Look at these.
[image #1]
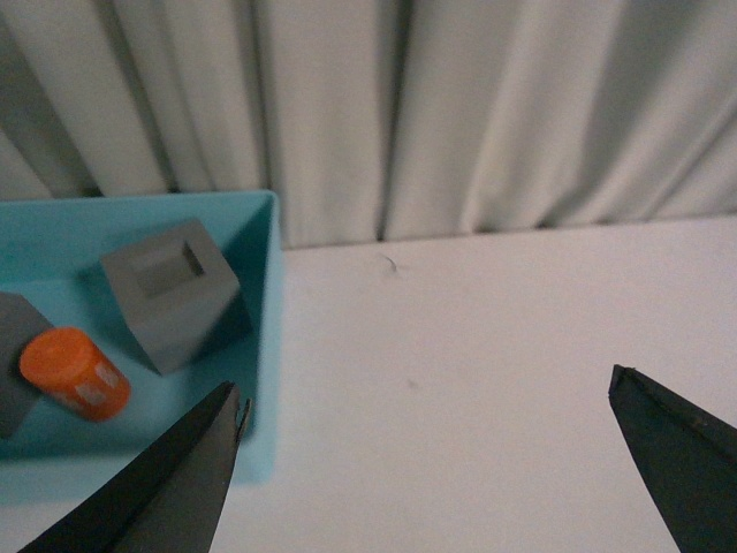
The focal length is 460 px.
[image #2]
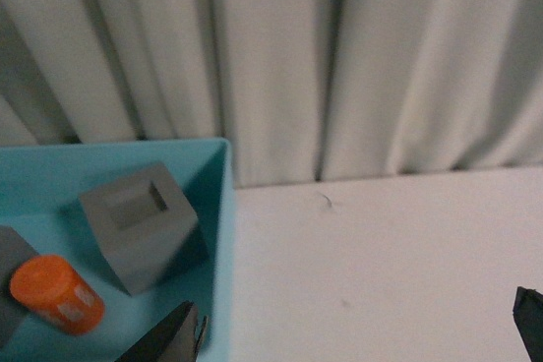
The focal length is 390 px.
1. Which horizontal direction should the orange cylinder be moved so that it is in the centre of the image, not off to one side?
right
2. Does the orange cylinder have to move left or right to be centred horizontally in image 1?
right
